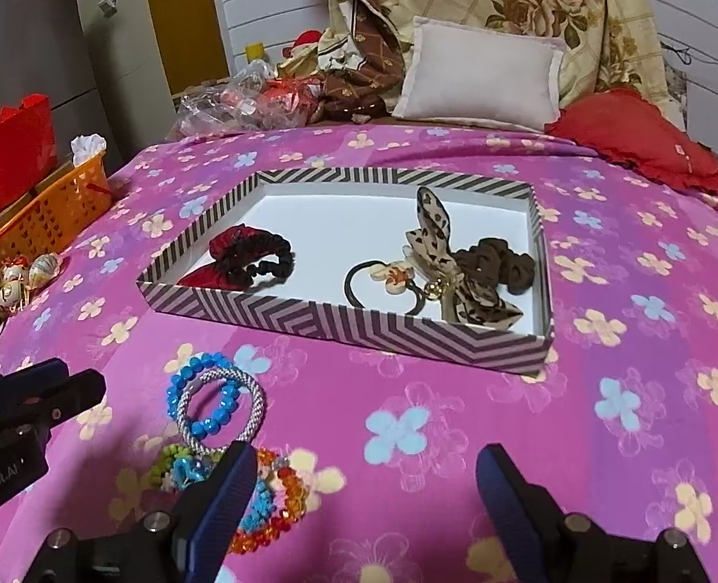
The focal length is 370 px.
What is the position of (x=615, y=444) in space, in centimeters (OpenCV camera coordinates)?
(15.1, 8.2, 16.1)

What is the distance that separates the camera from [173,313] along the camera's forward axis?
0.967ft

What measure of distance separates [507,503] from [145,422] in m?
0.23

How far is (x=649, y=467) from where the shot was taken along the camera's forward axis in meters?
0.14

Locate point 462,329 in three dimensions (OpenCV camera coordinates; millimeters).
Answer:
(58, 20, 199)

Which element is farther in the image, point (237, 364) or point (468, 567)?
point (237, 364)

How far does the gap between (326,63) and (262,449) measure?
1033mm

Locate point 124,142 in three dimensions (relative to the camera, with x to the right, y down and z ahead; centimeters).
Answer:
(-117.6, -81.4, 149.5)

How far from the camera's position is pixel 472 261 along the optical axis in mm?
273

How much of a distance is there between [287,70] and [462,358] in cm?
108.3

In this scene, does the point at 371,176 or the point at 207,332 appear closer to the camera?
the point at 207,332

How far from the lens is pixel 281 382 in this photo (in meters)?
0.23

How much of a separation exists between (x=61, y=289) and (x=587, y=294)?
0.62m

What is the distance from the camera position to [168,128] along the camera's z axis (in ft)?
4.58

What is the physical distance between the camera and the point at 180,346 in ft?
0.88

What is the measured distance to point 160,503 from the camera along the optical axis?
6.51 inches

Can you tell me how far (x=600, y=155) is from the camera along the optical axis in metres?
0.52

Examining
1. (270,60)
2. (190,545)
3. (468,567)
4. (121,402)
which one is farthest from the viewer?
(270,60)

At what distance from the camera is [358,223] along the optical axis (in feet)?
1.21

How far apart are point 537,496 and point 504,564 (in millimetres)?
93

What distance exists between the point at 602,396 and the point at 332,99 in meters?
0.93

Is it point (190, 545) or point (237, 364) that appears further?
point (237, 364)

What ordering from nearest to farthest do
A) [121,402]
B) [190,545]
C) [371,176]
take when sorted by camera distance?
1. [190,545]
2. [121,402]
3. [371,176]
